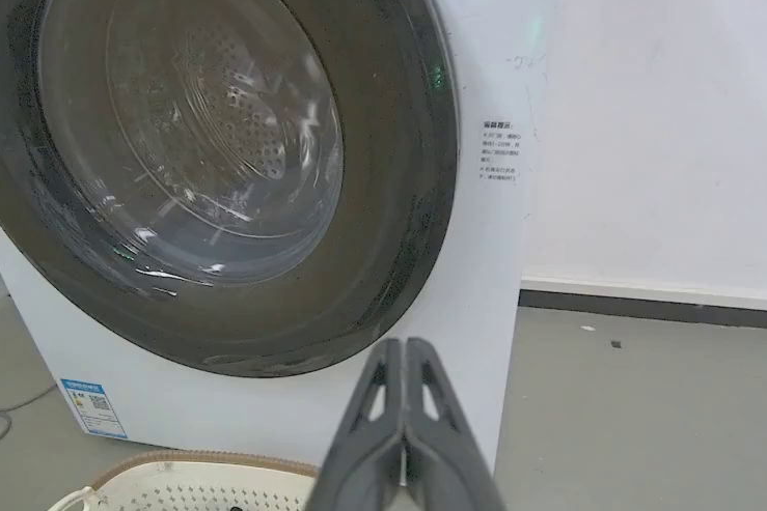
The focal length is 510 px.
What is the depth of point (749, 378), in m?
0.884
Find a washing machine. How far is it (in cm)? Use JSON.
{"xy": [237, 125], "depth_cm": 48.8}
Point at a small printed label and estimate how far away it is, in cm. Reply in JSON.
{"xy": [500, 139], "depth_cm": 40.0}
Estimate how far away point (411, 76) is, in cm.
34.6
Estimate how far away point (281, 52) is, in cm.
42.3
